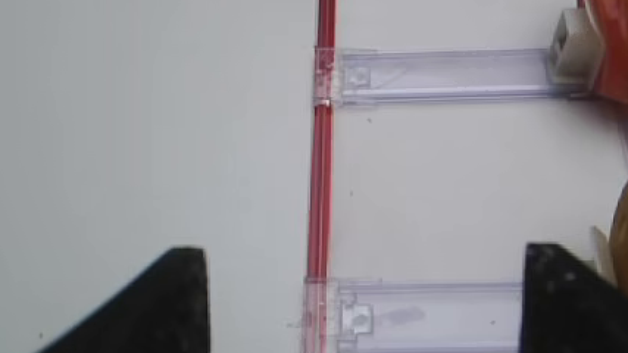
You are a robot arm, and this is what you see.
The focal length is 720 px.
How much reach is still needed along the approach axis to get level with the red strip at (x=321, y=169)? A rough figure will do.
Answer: roughly 0.24m
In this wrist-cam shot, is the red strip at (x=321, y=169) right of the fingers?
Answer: no
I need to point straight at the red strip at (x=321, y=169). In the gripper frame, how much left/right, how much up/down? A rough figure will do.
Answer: 0.02m left / 0.09m down
